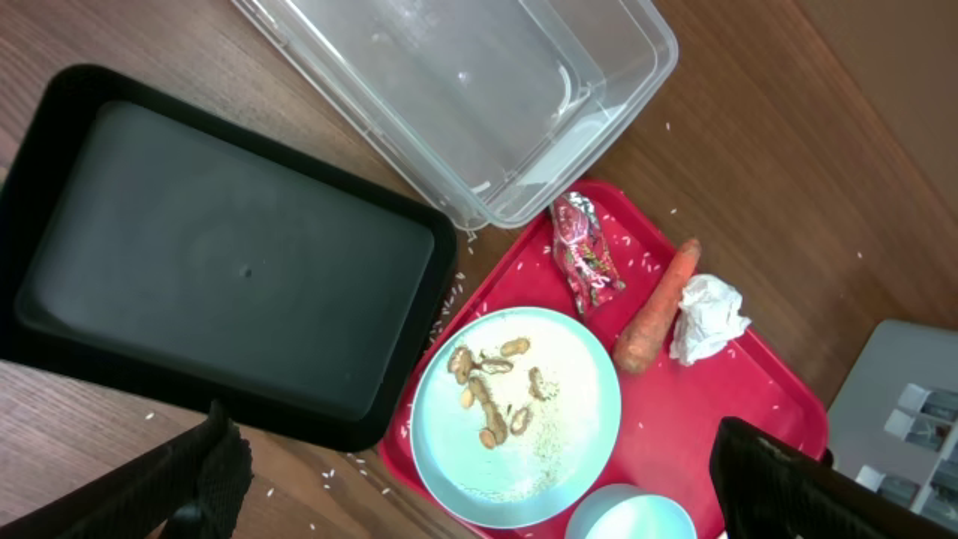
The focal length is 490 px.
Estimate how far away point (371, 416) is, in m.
0.38
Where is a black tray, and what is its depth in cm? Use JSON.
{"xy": [225, 274], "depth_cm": 34.9}
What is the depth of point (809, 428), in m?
0.50
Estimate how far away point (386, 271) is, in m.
0.38
